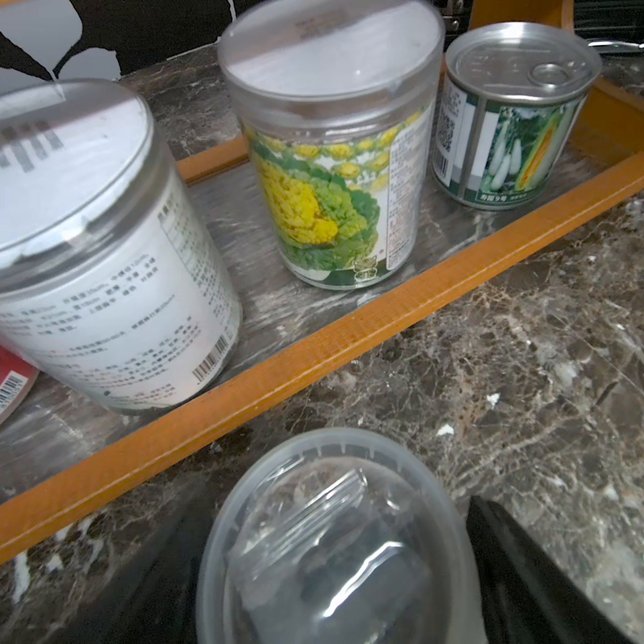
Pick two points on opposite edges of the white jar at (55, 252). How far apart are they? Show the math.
Actual size ≈ 8.8 cm
Edges: (0, 344), (146, 103)
Apparent size = √((146 − 0)² + (344 − 103)²) = 282 px
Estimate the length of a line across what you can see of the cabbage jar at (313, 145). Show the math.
Actual size ≈ 7.1 cm
Edges: (248, 145), (429, 145)
Apparent size = 429 − 248 = 181 px
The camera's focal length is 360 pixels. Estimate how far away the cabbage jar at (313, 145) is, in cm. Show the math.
Distance = focal length × actual size / apparent size = 360 × 7.1 / 181 = 14.1 cm
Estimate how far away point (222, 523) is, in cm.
8.9
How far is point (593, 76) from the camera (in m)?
0.169
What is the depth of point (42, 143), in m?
0.108
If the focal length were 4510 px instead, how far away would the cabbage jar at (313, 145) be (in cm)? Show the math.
Distance = focal length × actual size / apparent size = 4510 × 7.1 / 181 = 176.9 cm
